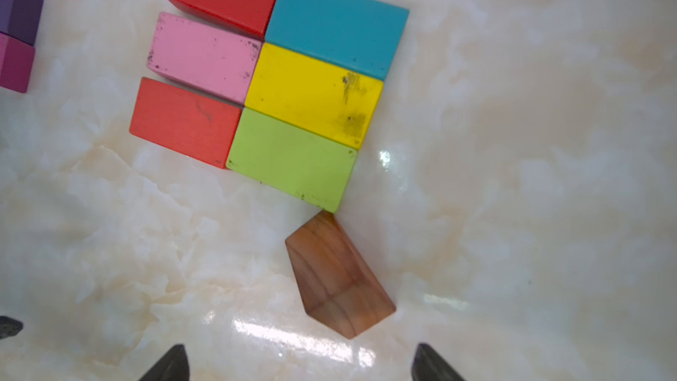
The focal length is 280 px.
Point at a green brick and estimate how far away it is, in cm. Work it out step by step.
Pixel: (299, 162)
Edge pixels: (234, 138), (347, 182)
Size in pixels = √((347 - 234)² + (182 - 138)²) = 121 px
Real size ≈ 5.9 cm
Depth = focal length · real size / size in pixels = 280 · 5.9 / 121 = 13.7 cm
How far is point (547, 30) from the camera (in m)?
0.125
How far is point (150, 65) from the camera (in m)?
0.149
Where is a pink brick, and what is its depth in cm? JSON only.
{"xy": [204, 57], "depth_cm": 14.2}
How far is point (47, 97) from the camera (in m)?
0.182
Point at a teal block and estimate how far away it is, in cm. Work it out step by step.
Pixel: (347, 29)
Edge pixels: (274, 6), (398, 46)
Size in pixels = √((398 - 274)² + (46 - 6)²) = 130 px
Real size ≈ 6.0 cm
Depth = focal length · real size / size in pixels = 280 · 6.0 / 130 = 12.9 cm
